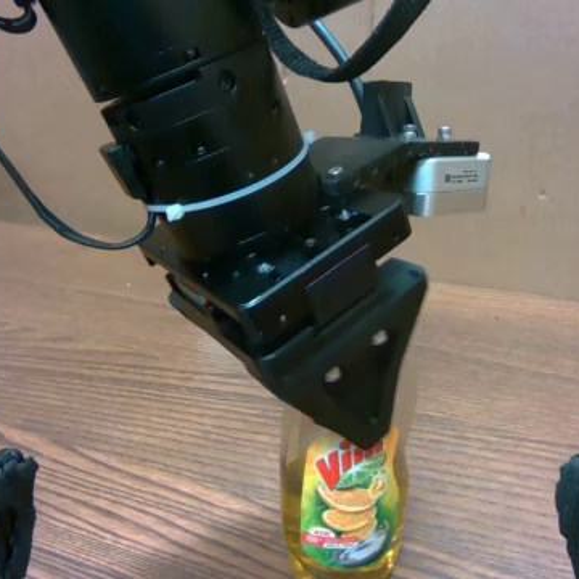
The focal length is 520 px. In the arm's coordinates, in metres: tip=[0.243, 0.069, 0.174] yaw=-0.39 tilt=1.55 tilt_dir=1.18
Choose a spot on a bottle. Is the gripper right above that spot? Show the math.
Bottle: at (343, 481)
Where the gripper would land: below the image
Gap right in the image ≈ 0.016 m
Gap up in the image ≈ 0.093 m
Image right, in the arm's axes = (cos(yaw), sin(yaw)) = (cos(-0.39), sin(-0.39)) = (0.925, -0.380)
Image up, in the arm's axes = (-sin(yaw), cos(yaw)) = (0.380, 0.925)
Move = gap right * image right + gap up * image up = 0.016 * (0.925, -0.380) + 0.093 * (0.380, 0.925) = (0.050, 0.080) m
Target = tip + move = (0.243, 0.069) + (0.050, 0.080) = (0.293, 0.149) m
Distance to move = sqrt(0.050^2 + 0.080^2) = 0.094 m
Lined up (within 0.02 m)? 0.094 >= 0.02, so no
